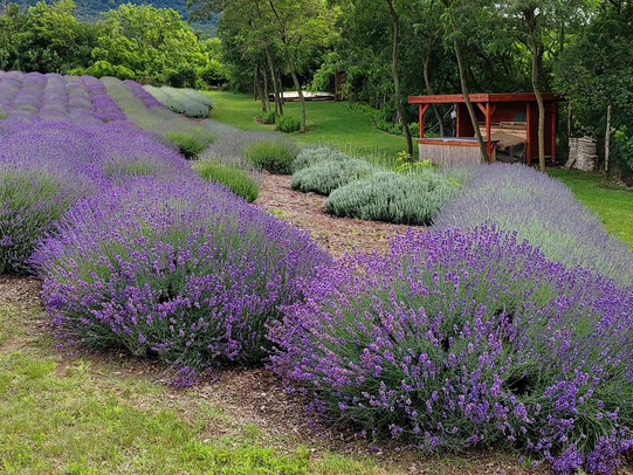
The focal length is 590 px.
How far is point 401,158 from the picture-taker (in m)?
14.8

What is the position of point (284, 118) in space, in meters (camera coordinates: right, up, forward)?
(-1.53, 5.77, 27.80)

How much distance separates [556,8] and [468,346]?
40.1 ft

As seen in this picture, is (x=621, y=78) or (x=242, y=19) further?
(x=242, y=19)

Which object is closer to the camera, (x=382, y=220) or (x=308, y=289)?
(x=308, y=289)

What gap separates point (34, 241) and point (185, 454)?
3.14m

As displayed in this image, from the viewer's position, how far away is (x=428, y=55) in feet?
79.8

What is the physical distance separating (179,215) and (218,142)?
8224 mm

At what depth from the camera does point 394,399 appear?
9.05 feet

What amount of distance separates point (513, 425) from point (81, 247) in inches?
111

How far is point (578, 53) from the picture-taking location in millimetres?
15794

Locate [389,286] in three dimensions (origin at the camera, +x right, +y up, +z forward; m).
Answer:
(0.39, -0.25, 3.19)

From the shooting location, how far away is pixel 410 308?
299cm

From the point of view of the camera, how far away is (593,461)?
2.58 m

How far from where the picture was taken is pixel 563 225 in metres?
5.47

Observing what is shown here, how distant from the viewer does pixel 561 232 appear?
4.96 meters

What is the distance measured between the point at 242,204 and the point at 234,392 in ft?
6.82

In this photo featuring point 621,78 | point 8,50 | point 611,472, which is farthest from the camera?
point 8,50

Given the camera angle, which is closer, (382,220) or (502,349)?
(502,349)

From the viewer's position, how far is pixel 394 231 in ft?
24.2

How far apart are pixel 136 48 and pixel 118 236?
157 ft

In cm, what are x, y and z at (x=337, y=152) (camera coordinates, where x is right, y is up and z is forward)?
(45, 184, 1244)

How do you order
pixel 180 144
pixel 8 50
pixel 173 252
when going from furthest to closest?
pixel 8 50 → pixel 180 144 → pixel 173 252
